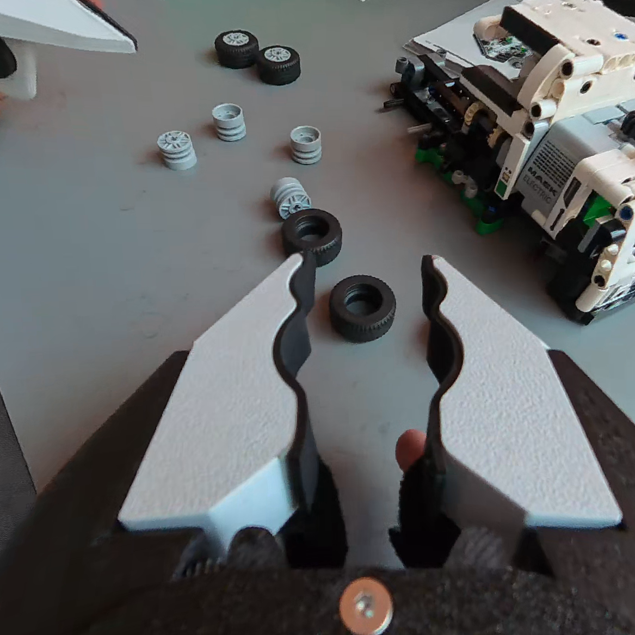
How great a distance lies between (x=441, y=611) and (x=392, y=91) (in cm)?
31.5

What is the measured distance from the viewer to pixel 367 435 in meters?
0.173

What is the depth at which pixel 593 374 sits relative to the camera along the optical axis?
179 millimetres

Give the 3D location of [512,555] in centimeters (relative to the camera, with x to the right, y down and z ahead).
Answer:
(3.0, 3.6, 6.3)

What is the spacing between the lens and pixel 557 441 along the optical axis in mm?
69

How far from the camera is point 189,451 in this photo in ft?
0.250

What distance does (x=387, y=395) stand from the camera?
0.181 m

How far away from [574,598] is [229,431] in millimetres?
56

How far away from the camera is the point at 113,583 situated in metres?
0.060

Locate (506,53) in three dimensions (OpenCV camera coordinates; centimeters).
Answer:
(15.0, -20.7, 31.8)

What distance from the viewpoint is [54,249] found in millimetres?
234

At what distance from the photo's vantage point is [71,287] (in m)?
0.221

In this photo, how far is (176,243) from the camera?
23.3cm

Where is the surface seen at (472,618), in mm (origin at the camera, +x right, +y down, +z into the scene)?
(18, 33, 48)
